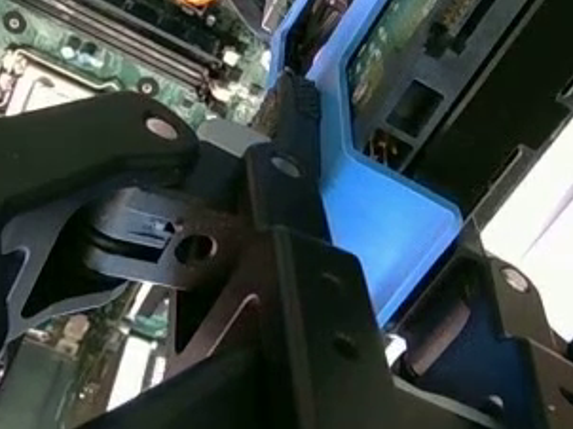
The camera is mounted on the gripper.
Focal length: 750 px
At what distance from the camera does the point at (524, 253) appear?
480mm
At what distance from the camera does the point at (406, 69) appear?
129mm
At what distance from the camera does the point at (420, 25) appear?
128mm
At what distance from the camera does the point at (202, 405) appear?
75mm
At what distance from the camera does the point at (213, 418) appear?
74mm
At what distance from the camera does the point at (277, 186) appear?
110mm
